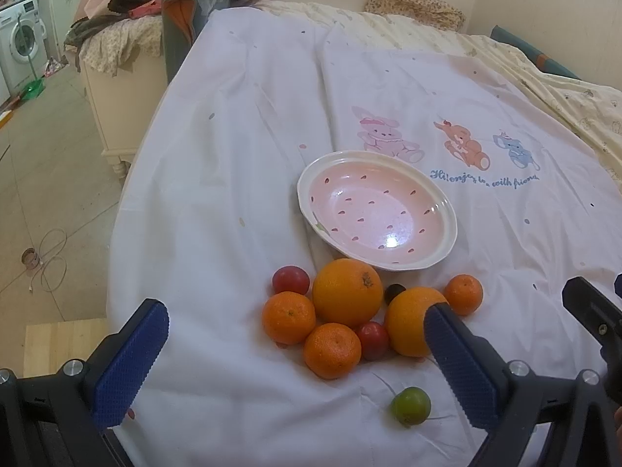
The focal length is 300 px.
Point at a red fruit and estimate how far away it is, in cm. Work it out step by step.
Position in the image: (288, 279)
Endpoints: (272, 279), (309, 281)
Span in the image = sqrt((309 - 272)**2 + (281 - 279)**2) = 37 px
Actual span ~ 3.3 cm
Distance = focal length * actual span / span in the image = 300 * 3.3 / 37 = 26.8 cm
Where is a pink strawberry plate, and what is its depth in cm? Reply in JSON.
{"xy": [367, 204], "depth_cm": 37.8}
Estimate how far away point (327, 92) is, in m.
0.537
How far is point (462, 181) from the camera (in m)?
0.425
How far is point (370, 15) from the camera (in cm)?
108.0
